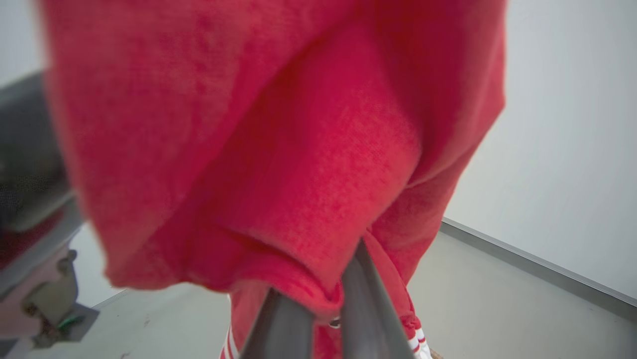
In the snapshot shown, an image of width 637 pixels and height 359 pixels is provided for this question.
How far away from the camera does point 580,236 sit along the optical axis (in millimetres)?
531

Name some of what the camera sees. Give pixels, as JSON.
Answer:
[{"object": "red hem", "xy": [324, 304]}]

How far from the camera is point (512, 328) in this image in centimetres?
54.8

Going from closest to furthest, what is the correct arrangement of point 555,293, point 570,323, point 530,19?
1. point 530,19
2. point 570,323
3. point 555,293

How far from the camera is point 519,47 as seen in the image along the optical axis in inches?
19.54

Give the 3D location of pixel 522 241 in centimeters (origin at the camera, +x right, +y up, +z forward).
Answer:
(54.3, -16.7, 63.1)

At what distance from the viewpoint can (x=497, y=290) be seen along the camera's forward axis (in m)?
0.63

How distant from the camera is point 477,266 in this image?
2.316ft

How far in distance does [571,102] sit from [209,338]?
959 mm

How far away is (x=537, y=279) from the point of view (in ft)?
2.13

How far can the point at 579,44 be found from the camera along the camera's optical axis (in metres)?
0.43

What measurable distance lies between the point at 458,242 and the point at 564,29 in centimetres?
60.8

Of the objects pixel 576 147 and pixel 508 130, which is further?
pixel 508 130

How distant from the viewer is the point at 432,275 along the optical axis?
0.69m

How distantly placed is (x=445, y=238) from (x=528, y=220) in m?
0.25

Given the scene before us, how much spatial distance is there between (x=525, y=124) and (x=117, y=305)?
115.4cm

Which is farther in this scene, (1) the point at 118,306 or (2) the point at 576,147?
(1) the point at 118,306

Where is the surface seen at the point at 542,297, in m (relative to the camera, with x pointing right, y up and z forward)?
(0.579, -0.307, 0.603)
